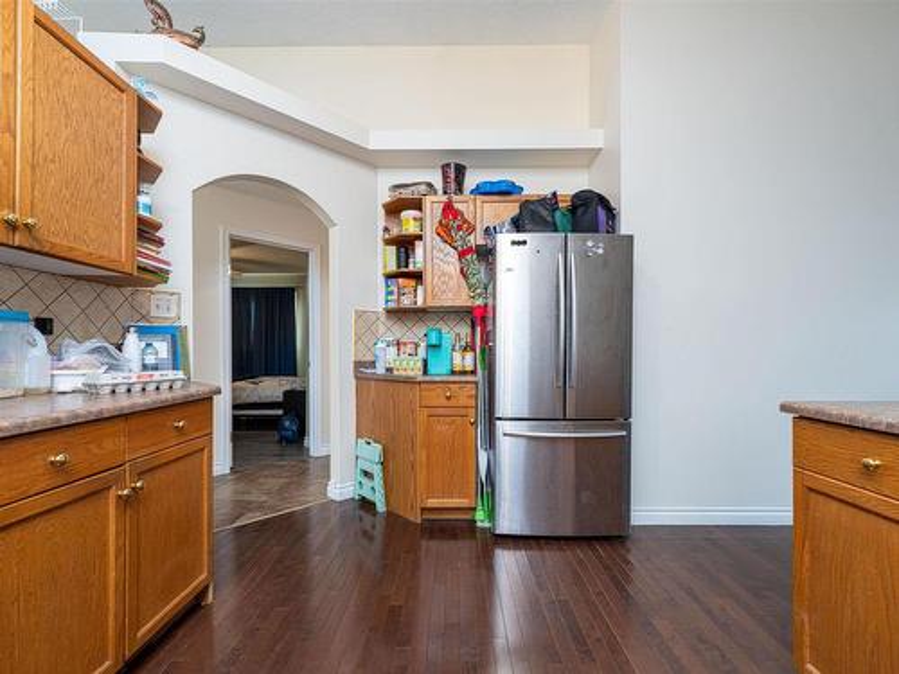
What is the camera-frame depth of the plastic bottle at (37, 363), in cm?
166.0
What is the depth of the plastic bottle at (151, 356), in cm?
207.3
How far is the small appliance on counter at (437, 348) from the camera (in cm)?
325.6
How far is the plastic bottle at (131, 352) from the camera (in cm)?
199.3
